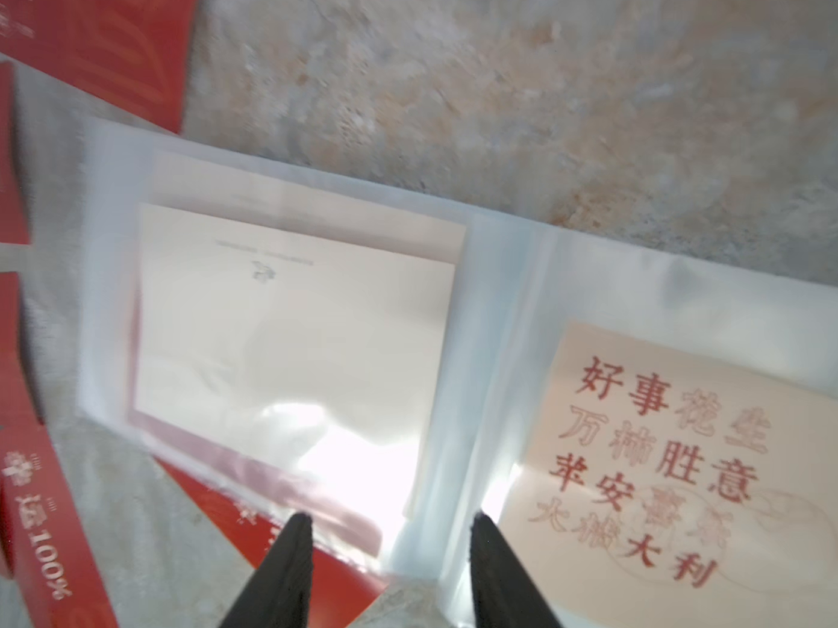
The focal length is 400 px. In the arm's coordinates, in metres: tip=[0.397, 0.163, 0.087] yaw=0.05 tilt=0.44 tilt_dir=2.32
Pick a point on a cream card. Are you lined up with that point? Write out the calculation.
Cream card: at (722, 444)
Going straight down, the gripper lands at: (445, 431)
Gap right in the picture ≈ 0.087 m
Gap up in the picture ≈ 0.006 m, ignoring height (the point only appears below the landing spot because of the viewpoint)
Picture right, in the arm's axes = (cos(yaw), sin(yaw)) = (cos(0.05), sin(0.05)) = (0.999, 0.050)
Picture up, in the arm's axes = (-sin(yaw), cos(yaw)) = (-0.050, 0.999)
Move = gap right * picture right + gap up * picture up = 0.087 * (0.999, 0.050) + 0.006 * (-0.050, 0.999) = (0.087, 0.010) m
Target = tip + move = (0.397, 0.163) + (0.087, 0.010) = (0.484, 0.173) m
Length of the move = sqrt(0.087^2 + 0.010^2) = 0.088 m
Lined up (within 0.02 m)? 0.088 >= 0.02, so no
